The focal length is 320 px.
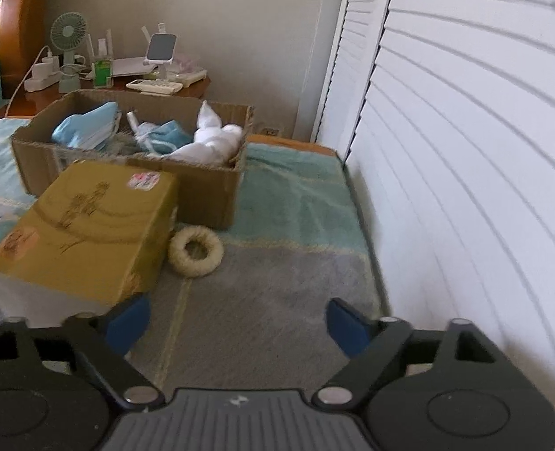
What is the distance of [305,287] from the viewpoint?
244mm

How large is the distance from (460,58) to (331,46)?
0.73m

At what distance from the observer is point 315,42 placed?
814 millimetres

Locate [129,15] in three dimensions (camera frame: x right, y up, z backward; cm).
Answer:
(-41.4, 62.2, -74.6)

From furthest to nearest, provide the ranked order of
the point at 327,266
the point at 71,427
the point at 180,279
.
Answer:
the point at 327,266
the point at 180,279
the point at 71,427

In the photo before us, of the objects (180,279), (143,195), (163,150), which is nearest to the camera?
(143,195)

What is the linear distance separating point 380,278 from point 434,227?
3.52 inches

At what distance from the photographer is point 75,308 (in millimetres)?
143

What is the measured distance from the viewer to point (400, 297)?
246 millimetres

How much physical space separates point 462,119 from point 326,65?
762mm

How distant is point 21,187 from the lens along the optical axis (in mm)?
278

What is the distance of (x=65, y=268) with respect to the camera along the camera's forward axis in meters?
0.15

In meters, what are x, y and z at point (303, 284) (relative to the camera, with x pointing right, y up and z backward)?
(0.020, -0.045, -0.246)

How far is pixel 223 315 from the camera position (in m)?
0.21

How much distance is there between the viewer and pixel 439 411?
47 mm

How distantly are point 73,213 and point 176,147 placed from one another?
13.1 cm

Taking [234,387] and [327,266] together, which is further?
[327,266]

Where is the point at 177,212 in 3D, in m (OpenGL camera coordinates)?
(-0.085, 0.011, -0.271)

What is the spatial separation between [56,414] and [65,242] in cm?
15.0

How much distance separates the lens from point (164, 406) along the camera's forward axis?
0.05 m

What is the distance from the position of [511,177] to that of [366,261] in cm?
16.1

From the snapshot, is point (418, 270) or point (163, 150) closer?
point (418, 270)

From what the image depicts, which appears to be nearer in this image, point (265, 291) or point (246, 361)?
point (246, 361)
